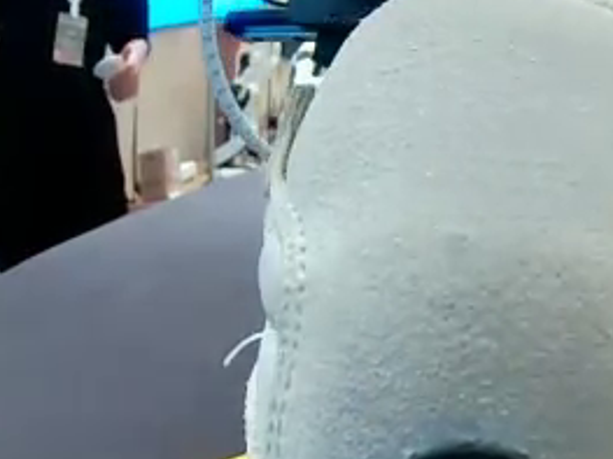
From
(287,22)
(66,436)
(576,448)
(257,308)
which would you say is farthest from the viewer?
(257,308)

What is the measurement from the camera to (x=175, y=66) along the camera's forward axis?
12.826 feet

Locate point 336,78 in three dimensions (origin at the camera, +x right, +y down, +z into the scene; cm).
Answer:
(0.3, -2.1, 6.6)

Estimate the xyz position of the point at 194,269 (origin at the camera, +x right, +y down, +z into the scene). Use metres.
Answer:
(-0.084, 0.027, 0.360)

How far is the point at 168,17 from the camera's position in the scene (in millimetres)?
1519

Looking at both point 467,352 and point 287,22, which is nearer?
point 467,352

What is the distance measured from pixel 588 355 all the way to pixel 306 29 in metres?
0.113

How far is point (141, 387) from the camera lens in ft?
0.651

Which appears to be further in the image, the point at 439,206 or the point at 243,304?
the point at 243,304

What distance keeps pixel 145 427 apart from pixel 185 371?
4.2 cm

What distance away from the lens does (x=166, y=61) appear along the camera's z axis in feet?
12.550

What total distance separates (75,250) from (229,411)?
325 mm

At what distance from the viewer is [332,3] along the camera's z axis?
0.396ft

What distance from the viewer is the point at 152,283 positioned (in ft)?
1.091

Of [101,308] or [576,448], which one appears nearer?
[576,448]

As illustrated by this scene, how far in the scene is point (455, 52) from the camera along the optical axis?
0.059 metres

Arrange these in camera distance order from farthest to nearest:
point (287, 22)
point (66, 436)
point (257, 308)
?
point (257, 308) > point (66, 436) > point (287, 22)

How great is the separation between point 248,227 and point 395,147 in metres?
0.429

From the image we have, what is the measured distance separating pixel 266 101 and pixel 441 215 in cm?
473.1

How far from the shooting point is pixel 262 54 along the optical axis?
4.614m

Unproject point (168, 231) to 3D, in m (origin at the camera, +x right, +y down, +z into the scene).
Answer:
(-0.139, 0.000, 0.481)

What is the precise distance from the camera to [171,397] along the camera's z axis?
19.1cm

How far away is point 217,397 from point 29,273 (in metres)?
0.276
